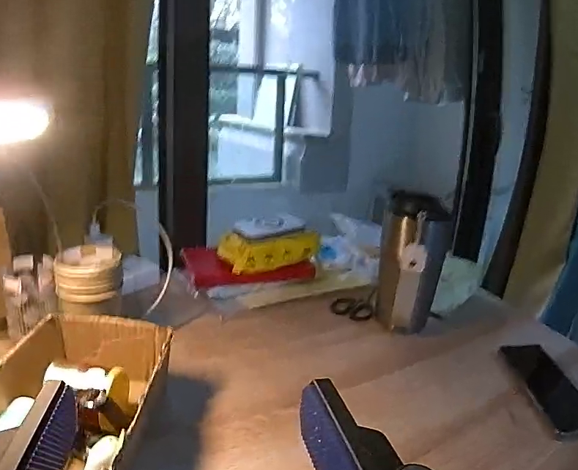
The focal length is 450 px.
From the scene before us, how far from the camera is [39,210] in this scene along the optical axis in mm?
531

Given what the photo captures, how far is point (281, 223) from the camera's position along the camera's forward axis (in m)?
0.652

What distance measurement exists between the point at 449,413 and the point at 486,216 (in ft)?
3.097

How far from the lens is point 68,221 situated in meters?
0.566

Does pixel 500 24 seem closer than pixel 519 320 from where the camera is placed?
No

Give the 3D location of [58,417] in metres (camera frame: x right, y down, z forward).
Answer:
(-0.054, 0.044, 0.092)

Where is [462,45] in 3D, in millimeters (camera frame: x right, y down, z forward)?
(706, -728, 1564)

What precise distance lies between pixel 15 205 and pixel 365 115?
7.463 feet

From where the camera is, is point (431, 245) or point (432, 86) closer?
point (431, 245)

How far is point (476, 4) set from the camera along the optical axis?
103.8 centimetres

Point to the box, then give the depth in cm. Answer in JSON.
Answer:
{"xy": [19, 375], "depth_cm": 32.9}

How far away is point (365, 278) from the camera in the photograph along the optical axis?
0.696 meters

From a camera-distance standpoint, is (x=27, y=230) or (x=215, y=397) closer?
(x=215, y=397)

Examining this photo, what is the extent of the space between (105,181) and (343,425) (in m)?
0.582

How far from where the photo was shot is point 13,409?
0.965 ft

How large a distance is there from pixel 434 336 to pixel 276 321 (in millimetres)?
209

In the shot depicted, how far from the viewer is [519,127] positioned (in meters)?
1.212

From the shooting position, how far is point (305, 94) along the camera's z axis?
2.543 m
